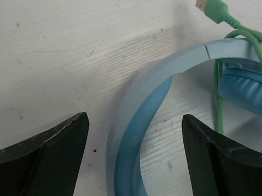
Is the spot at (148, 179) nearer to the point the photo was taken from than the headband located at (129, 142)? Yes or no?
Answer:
no
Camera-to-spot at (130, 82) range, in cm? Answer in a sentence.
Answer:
It's about 17.7 cm away.
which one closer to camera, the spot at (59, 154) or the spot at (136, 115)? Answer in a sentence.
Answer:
The spot at (59, 154) is nearer.
